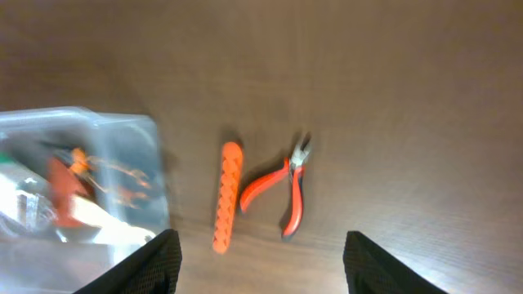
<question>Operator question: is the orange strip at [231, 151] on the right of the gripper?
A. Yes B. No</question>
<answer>B</answer>
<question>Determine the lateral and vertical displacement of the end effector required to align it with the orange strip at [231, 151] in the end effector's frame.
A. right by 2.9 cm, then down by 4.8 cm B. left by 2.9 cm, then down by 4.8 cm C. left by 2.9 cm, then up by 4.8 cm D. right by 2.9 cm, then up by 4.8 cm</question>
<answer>B</answer>
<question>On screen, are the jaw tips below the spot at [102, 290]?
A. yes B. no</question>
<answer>B</answer>
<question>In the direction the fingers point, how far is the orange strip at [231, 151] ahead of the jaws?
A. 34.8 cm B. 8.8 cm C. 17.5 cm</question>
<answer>C</answer>
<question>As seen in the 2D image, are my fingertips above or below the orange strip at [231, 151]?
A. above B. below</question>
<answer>B</answer>
